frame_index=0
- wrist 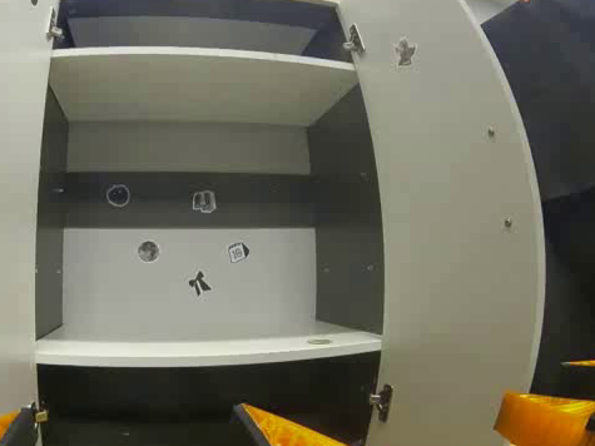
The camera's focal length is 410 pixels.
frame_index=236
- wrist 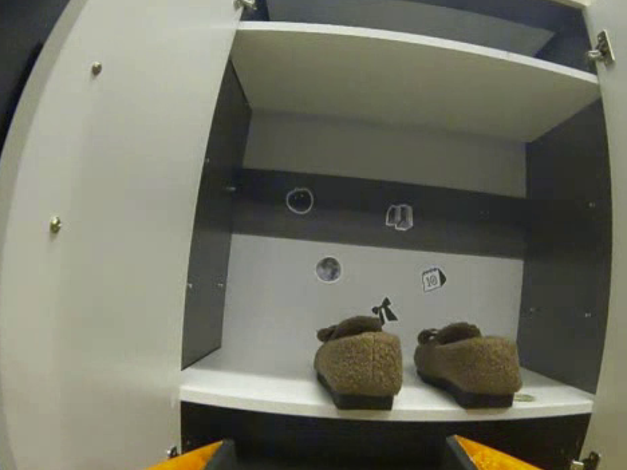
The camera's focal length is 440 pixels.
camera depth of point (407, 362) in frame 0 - 48.9 cm
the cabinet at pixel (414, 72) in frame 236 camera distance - 53.4 cm
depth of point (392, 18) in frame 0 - 49.7 cm
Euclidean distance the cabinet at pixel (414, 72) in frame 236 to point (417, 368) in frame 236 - 45.1 cm
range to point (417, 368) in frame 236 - 52.0 cm
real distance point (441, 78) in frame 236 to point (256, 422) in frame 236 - 65.0 cm
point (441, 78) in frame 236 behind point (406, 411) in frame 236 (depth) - 14.8 cm
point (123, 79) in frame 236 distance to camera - 25.1 cm
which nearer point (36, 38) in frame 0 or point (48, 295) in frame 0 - point (36, 38) in frame 0
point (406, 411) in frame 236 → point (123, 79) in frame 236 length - 41.0 cm
